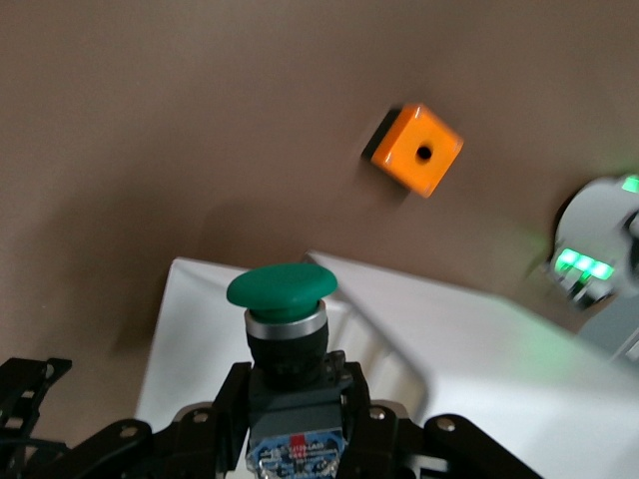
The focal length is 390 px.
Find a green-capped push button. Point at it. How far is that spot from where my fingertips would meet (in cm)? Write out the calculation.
Where the fingertips would meet: at (296, 381), depth: about 16.4 cm
Green-capped push button: at (281, 293), depth: about 12.6 cm
Ahead = object depth - fingertip depth = 12.6 - 16.4 = -3.8 cm
Right of the fingertips: about -0.2 cm
Down from the fingertips: about -4.3 cm
Straight-line distance = sqrt(ahead^2 + right^2 + down^2) = sqrt((-3.8)^2 + (-0.2)^2 + (-4.3)^2) = 5.7 cm
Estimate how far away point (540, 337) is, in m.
0.457
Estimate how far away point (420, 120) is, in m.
0.419
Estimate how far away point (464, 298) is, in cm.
53.2
